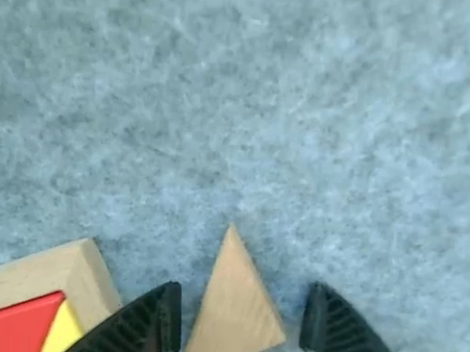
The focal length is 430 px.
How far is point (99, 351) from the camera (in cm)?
9.3
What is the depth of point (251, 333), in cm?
11.4
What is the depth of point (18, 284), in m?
0.12
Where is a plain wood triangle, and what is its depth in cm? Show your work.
Location: (231, 305)
Opposite edges: (202, 302), (284, 332)
Size in the image = √((284 - 202)² + (332 - 302)²) = 87 px
Actual size ≈ 2.3 cm
Distance from the camera = focal length × actual size / size in the image = 430 × 2.3 / 87 = 11.4 cm
